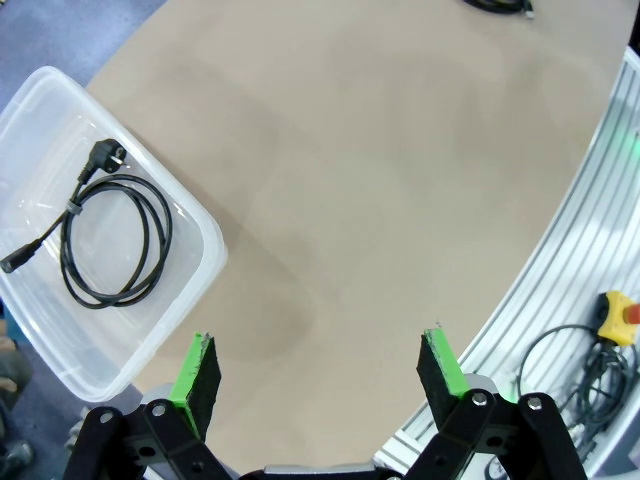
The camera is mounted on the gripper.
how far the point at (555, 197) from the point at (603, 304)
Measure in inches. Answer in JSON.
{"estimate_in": 11.1}
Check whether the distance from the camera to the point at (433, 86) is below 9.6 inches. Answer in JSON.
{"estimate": false}
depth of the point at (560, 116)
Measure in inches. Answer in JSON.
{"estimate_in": 15.2}
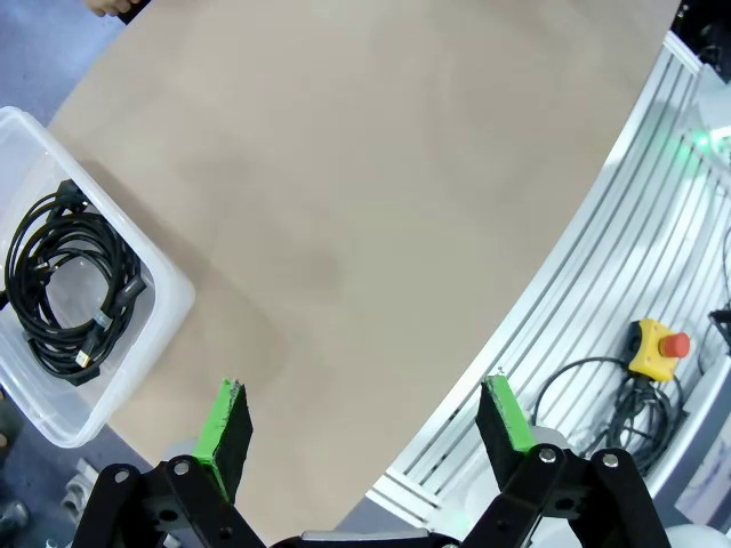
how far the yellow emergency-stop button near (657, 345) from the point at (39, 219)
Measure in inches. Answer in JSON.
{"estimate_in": 33.7}
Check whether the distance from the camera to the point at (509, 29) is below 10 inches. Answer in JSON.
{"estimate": false}
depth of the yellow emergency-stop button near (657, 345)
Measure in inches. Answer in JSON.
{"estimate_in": 19.7}
